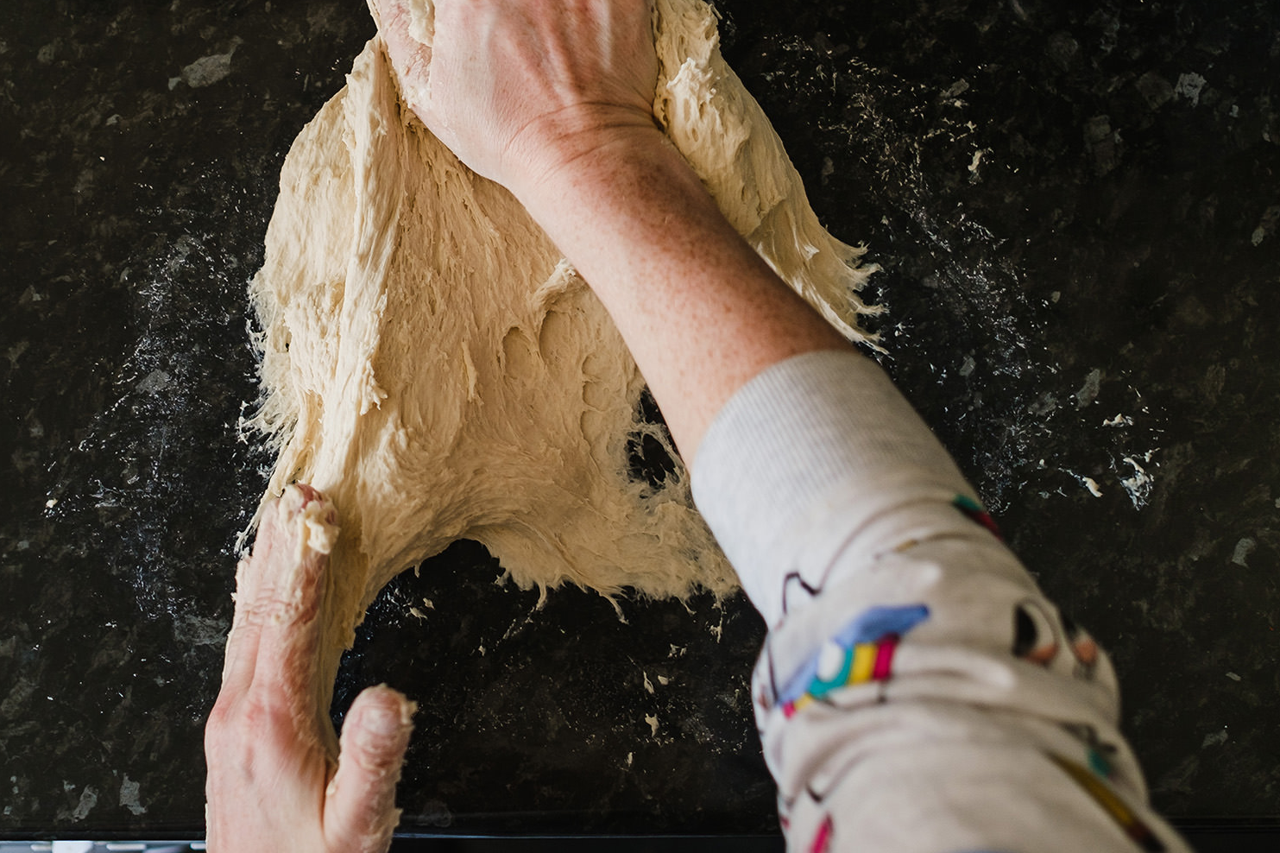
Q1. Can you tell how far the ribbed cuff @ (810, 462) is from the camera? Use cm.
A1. 42.9 centimeters, roughly.

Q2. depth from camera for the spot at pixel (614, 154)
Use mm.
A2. I'd say 599 millimeters.

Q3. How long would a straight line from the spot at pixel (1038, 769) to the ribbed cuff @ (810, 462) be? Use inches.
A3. They're about 5.0 inches apart.

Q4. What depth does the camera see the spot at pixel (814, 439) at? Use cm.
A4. Maybe 43.4 centimeters.

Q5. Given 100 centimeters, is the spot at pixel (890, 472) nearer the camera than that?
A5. Yes.

